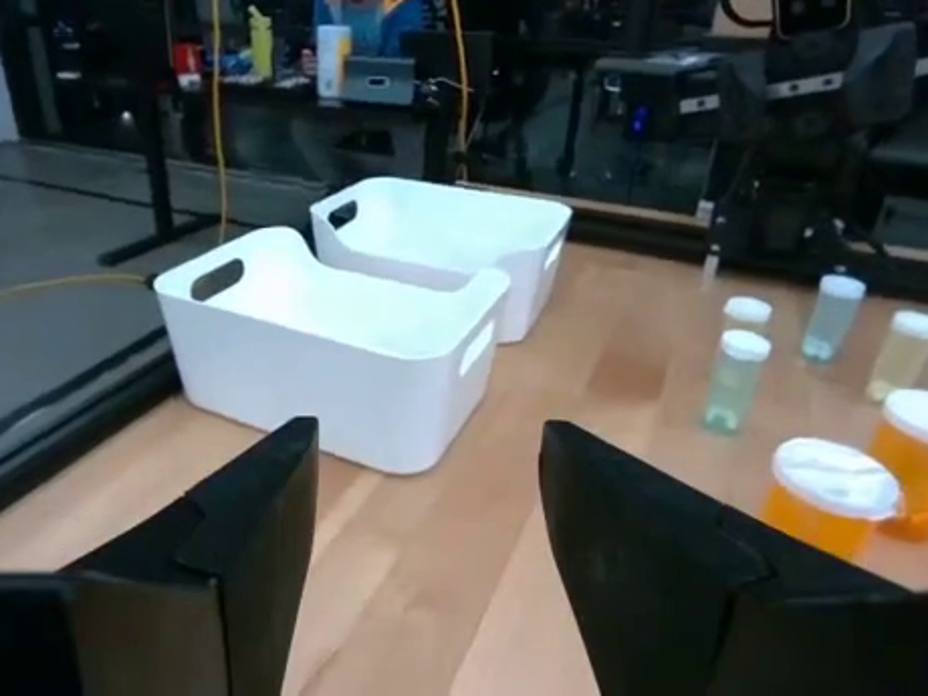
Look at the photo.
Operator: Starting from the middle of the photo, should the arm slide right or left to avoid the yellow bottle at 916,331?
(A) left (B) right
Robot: A
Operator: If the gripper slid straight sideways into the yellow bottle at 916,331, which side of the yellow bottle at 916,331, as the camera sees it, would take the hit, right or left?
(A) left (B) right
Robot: A
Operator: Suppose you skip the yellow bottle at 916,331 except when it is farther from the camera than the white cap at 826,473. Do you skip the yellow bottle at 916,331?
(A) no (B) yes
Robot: A
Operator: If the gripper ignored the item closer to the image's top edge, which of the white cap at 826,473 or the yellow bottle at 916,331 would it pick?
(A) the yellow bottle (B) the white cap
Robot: B
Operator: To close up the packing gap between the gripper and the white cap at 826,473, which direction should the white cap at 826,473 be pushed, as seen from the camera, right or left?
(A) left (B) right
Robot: A
